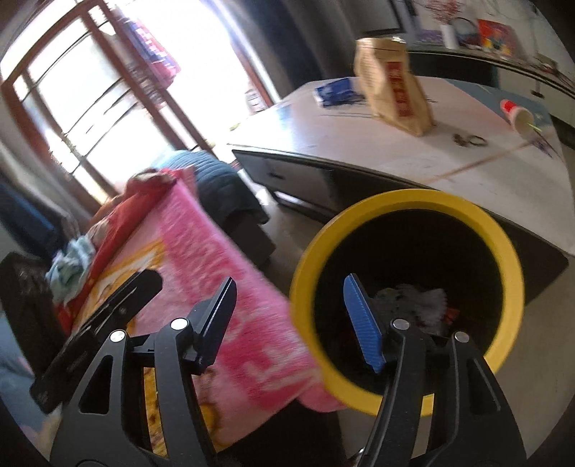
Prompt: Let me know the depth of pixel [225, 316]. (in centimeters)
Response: 10.0 cm

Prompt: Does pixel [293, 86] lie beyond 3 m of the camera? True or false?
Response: False

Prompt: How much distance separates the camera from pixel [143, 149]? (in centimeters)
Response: 136.4 cm

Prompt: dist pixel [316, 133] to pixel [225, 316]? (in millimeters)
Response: 674 mm

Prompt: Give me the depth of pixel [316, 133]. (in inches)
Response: 26.1 in

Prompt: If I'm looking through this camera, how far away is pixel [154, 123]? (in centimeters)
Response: 130.2 cm

